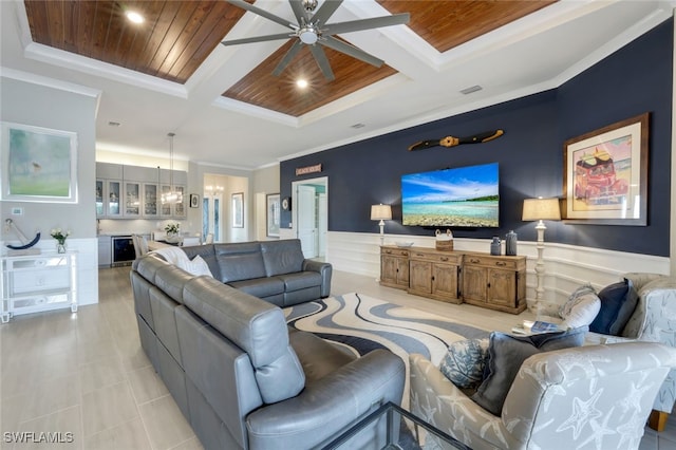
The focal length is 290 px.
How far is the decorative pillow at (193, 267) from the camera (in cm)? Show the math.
Edge pixels: (177, 265), (210, 269)
Physical span ≈ 34.2 cm
Apparent span = √((210 - 177)² + (269 - 265)²) = 33 px
Distance = focal length · physical span / apparent span = 290 · 34.2 / 33 = 300.5 cm
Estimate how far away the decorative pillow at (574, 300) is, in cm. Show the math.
Edge pixels: (558, 314), (594, 288)
Physical span ≈ 33.6 cm
Apparent span = √((594 - 558)² + (314 - 288)²) = 44 px
Distance = focal length · physical span / apparent span = 290 · 33.6 / 44 = 221.5 cm
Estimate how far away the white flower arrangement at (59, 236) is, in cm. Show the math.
Edge pixels: (51, 231), (66, 239)
Physical span ≈ 23.3 cm
Apparent span = √((66 - 51)² + (239 - 231)²) = 17 px
Distance = focal length · physical span / apparent span = 290 · 23.3 / 17 = 397.5 cm
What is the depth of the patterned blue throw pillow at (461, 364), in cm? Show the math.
Edge pixels: (465, 338), (465, 389)
Physical span ≈ 24.0 cm
Apparent span = 389 - 338 = 51 px
Distance = focal length · physical span / apparent span = 290 · 24.0 / 51 = 136.5 cm
